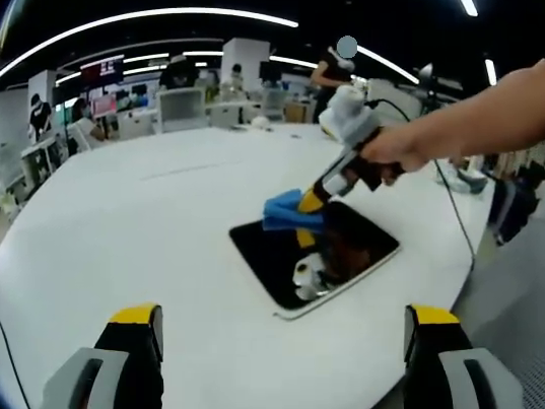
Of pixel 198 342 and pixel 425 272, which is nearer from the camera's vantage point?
pixel 198 342

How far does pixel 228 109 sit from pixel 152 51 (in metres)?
4.217

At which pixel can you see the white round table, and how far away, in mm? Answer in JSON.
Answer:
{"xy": [123, 237], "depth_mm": 280}

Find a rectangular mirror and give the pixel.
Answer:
[314, 255]

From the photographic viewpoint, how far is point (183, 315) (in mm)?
188

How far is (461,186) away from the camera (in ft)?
1.844

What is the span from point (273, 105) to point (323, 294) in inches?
123.36

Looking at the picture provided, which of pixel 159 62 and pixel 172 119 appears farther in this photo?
pixel 159 62

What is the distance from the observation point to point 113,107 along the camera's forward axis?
198.6 centimetres

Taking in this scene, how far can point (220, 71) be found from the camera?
208.96 inches

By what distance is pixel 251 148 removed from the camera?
0.722 metres

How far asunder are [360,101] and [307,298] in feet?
0.807

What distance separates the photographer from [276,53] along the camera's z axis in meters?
5.041

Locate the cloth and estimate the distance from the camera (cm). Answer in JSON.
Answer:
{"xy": [285, 212], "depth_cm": 33.7}

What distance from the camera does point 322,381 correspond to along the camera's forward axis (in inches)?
5.36

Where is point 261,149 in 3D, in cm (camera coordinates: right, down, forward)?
(-3.8, -18.5, 71.2)

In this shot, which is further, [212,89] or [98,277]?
[212,89]

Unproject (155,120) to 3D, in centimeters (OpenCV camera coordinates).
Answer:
(-142.7, -103.9, 221.9)

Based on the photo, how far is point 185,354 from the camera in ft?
0.491

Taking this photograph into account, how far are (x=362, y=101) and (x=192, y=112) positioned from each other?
74.16 inches
